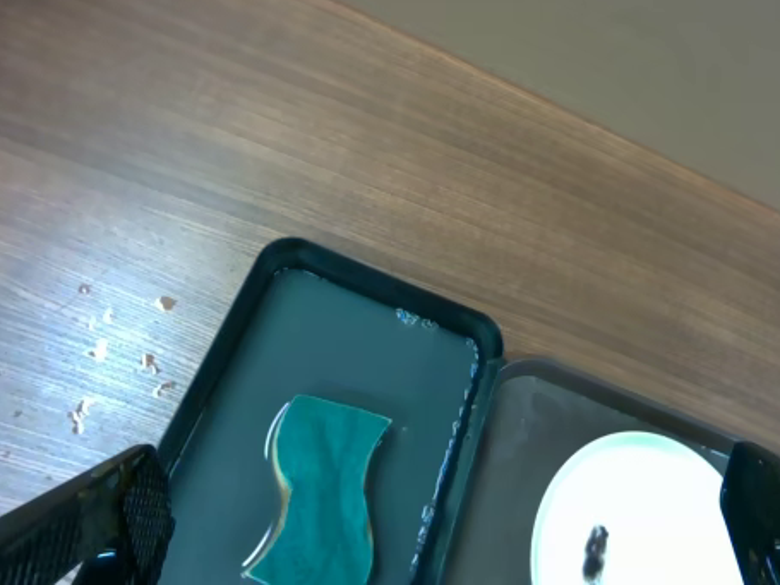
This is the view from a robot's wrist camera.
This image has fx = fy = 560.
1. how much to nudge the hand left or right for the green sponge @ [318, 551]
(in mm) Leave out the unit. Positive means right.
-77
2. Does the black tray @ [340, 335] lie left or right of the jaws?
left
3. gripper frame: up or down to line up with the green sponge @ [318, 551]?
down
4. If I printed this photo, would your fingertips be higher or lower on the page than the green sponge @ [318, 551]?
higher
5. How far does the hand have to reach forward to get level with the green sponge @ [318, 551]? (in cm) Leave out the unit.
15.6
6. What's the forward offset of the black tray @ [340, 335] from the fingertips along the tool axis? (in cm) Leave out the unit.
28.3
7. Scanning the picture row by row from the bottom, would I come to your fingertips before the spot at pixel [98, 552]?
no
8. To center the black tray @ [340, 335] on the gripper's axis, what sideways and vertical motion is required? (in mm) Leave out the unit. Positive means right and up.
(-79, -150)
